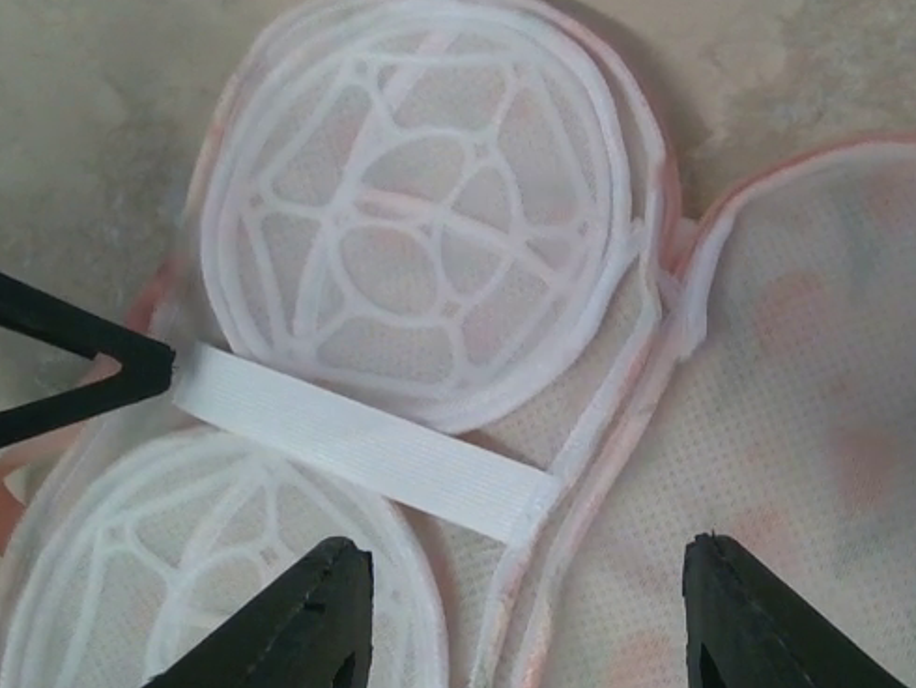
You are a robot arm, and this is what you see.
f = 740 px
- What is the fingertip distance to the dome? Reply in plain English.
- The gap is 180 millimetres.
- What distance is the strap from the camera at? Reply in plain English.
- Looks like 226 millimetres.
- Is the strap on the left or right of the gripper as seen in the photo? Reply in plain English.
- left
